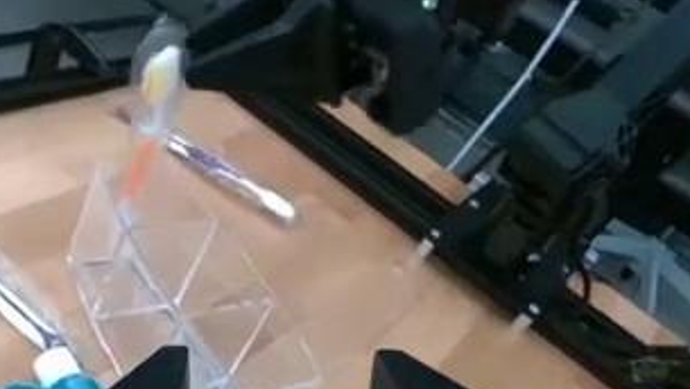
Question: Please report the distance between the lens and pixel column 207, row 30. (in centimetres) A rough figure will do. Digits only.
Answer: 40

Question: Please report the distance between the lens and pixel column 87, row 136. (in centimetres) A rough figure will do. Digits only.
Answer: 59

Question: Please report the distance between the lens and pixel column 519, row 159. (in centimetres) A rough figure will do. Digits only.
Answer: 65

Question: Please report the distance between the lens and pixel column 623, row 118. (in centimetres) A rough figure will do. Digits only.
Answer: 64

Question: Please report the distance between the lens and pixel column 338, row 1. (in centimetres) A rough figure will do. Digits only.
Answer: 36

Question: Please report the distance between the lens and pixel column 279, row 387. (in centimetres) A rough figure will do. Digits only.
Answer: 48

